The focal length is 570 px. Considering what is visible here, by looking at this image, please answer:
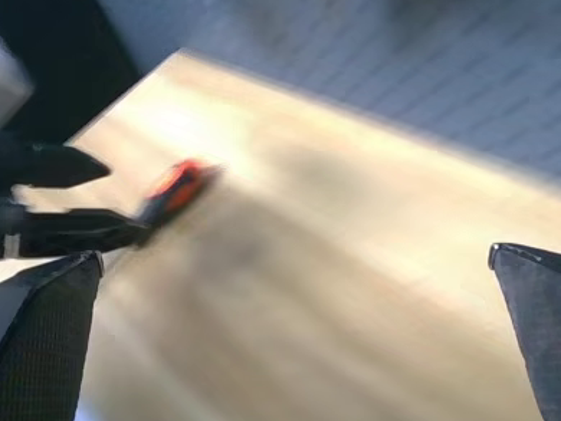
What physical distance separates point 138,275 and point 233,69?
0.765ft

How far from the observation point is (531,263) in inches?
3.75

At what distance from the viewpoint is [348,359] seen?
32.1 centimetres

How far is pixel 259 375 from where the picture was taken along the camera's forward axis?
0.332m

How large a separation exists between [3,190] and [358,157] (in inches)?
9.59

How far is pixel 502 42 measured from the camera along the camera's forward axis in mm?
303

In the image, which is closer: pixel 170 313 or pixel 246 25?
pixel 170 313

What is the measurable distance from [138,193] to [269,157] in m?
0.118

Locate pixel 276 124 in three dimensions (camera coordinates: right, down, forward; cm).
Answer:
(-0.3, -7.2, 47.5)

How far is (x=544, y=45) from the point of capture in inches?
11.27

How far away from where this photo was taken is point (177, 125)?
522 mm

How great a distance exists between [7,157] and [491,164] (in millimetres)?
297

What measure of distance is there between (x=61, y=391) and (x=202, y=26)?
1.612 feet

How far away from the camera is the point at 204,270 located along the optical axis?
0.397 meters

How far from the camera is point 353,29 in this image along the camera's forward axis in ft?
1.245

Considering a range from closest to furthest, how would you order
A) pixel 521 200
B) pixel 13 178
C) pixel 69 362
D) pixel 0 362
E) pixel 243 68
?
pixel 0 362, pixel 69 362, pixel 13 178, pixel 521 200, pixel 243 68

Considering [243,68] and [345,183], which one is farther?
[243,68]

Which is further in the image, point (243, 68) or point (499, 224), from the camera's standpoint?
point (243, 68)

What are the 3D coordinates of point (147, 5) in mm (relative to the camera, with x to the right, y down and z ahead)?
(-138, -213, 580)

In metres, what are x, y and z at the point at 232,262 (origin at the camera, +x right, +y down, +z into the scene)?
(-0.034, 0.036, 0.394)

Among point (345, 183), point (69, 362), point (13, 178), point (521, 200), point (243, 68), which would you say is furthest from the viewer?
point (243, 68)

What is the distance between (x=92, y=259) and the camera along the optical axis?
10.0cm

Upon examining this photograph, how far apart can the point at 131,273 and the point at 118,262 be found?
0.063 ft
